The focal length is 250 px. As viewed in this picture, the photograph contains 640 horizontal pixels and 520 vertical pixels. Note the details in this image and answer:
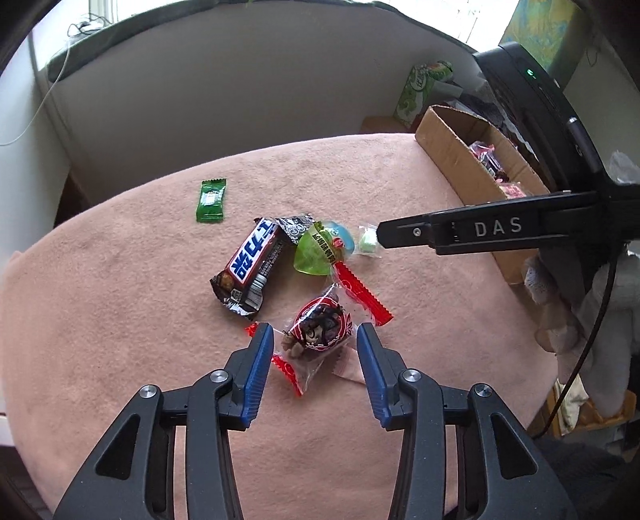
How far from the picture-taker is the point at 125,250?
17.1 centimetres

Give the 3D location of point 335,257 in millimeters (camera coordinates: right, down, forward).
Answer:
(15, -6, 184)

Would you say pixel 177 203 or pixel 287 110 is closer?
pixel 177 203

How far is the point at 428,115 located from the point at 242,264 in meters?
0.303

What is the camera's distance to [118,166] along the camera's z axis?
1.587 feet

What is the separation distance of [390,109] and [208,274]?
3.085 feet

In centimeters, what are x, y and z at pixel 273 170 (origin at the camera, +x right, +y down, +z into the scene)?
(-4.3, -9.6, 23.4)

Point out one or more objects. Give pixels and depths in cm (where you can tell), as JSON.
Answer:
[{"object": "chocolate bar", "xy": [250, 266], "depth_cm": 16.6}, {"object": "pink sachet", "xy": [348, 370], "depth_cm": 16.1}, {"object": "clear red-edged packet", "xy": [318, 332]}, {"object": "green jelly cup", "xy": [320, 248], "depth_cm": 18.1}, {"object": "green stick candy", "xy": [211, 200], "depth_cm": 20.1}, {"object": "black packet", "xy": [294, 228], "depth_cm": 18.4}]

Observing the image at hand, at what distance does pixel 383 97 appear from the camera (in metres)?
0.715

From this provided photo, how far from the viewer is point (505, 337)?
18.8 centimetres

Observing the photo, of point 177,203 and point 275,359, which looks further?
point 177,203

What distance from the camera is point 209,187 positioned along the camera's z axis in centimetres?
21.0

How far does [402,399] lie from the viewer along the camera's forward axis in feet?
0.224

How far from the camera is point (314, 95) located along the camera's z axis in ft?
2.019

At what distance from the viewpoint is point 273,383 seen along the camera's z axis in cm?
15.0

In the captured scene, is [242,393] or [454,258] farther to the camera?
[454,258]

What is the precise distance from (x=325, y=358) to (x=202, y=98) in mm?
648

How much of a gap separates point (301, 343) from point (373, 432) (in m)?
0.086
